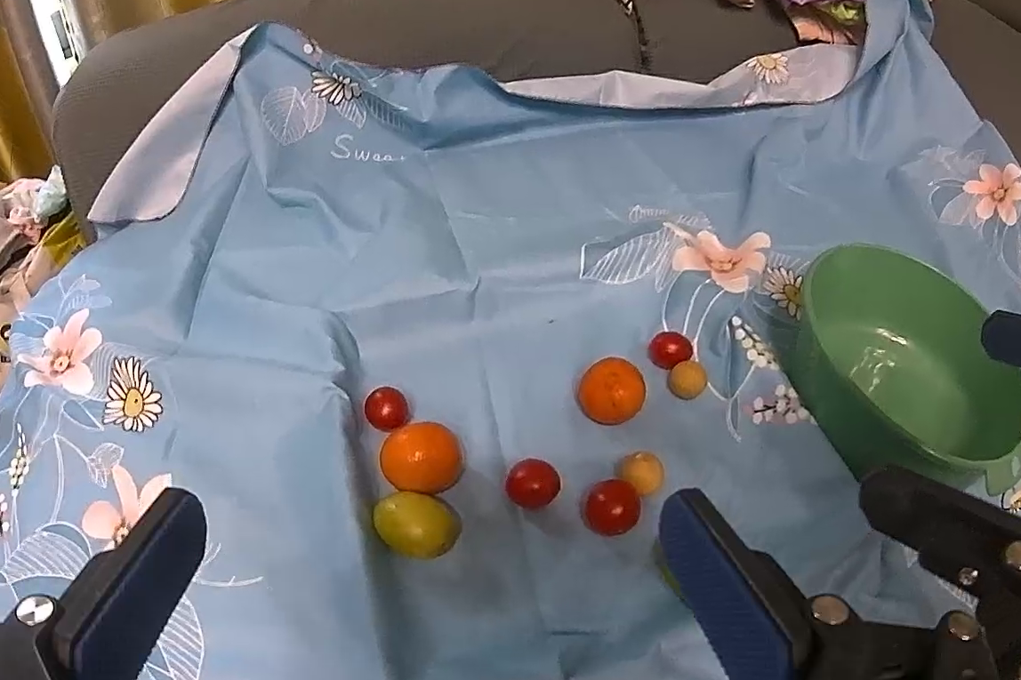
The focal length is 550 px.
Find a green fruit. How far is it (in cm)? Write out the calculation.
Location: (415, 524)
Endpoints: (371, 517), (459, 534)
Size in pixels = √((459 − 371)² + (534 − 517)²) = 90 px
Real size ≈ 4.7 cm
Distance = focal length × real size / size in pixels = 550 × 4.7 / 90 = 28.7 cm
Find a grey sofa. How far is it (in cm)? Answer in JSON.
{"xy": [438, 16], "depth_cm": 55.7}
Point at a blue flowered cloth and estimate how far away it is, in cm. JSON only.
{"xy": [482, 220], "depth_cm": 47.9}
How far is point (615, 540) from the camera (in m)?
0.278
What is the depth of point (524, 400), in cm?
35.4
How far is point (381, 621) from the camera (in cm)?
23.5
